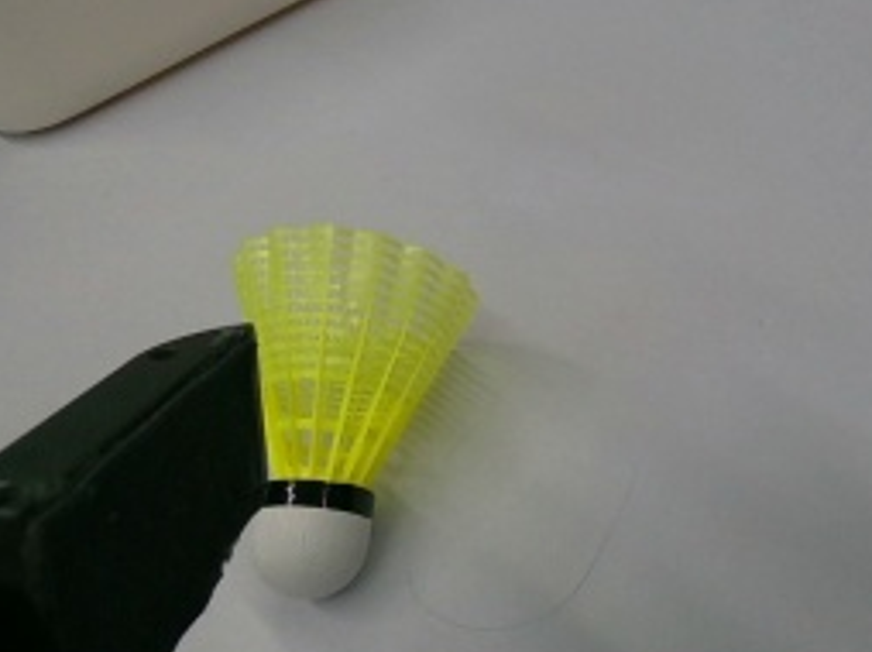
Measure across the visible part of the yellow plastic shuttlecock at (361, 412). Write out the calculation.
Actual size ≈ 7.4 cm
Endpoints: (352, 230), (368, 545)
Size in the image = √((368 - 352)² + (545 - 230)²) = 315 px
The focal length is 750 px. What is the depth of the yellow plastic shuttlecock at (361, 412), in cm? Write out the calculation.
Distance = focal length · actual size / size in the image = 750 · 7.4 / 315 = 17.6 cm
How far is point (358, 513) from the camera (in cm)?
17.1
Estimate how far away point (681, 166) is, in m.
0.265
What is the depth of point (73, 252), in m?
0.280
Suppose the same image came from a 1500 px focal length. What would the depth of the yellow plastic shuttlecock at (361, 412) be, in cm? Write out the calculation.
Distance = focal length · actual size / size in the image = 1500 · 7.4 / 315 = 35.2 cm
